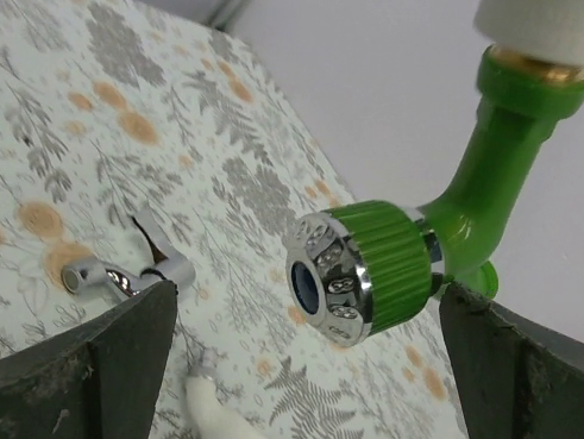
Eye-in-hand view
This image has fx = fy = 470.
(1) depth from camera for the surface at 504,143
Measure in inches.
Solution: The camera sees the surface at 504,143 at a depth of 4.7 inches.
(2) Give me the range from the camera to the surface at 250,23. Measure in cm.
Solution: In camera coordinates, the surface at 250,23 has a depth of 78.8 centimeters.
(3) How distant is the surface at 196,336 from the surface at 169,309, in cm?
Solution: The distance from the surface at 169,309 to the surface at 196,336 is 21.7 centimeters.
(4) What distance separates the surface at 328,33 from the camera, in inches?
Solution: The surface at 328,33 is at a depth of 28.2 inches.
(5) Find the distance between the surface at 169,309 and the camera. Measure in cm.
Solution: The z-distance from the camera to the surface at 169,309 is 14.6 centimeters.
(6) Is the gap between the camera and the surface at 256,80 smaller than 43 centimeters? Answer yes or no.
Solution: No
